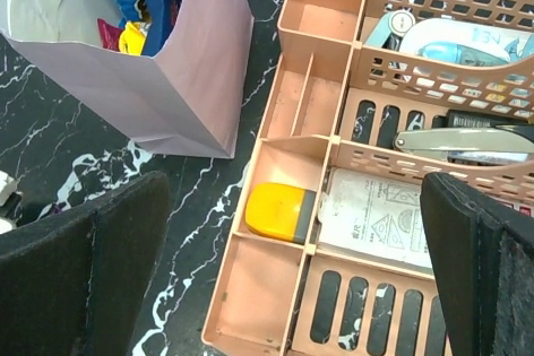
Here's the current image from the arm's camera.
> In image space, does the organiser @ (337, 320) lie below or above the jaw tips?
In the picture, the organiser @ (337, 320) is below the jaw tips.
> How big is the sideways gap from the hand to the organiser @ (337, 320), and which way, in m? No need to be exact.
It's 0.02 m right.
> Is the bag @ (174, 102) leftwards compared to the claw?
yes
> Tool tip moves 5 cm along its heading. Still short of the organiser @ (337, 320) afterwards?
no
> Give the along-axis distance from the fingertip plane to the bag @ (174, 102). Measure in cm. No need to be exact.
About 11 cm, forward only.
